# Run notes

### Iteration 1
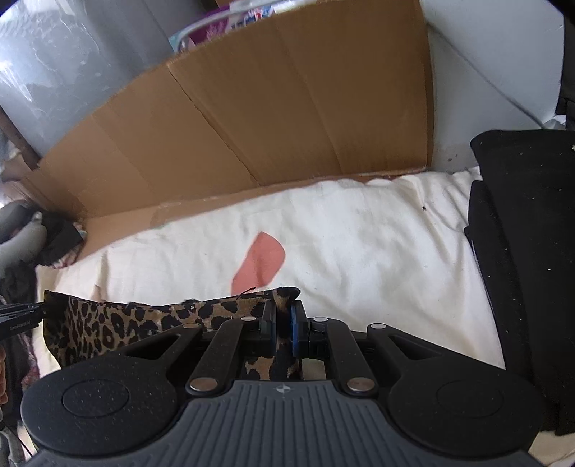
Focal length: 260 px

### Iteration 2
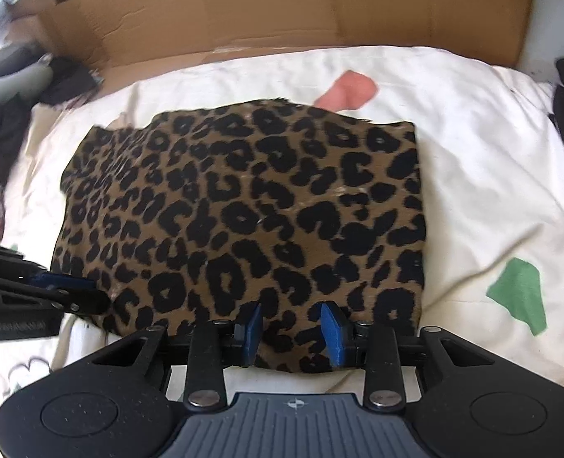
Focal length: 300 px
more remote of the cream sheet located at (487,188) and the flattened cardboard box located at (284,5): the flattened cardboard box
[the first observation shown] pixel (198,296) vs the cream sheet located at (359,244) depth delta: 45 mm
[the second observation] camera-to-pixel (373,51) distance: 291 mm
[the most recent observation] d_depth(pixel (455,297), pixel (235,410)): 108 mm
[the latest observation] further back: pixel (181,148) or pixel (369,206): pixel (181,148)
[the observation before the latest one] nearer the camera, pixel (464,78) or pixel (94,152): pixel (464,78)
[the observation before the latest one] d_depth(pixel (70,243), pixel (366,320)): 295 mm
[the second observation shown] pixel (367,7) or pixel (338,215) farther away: pixel (367,7)
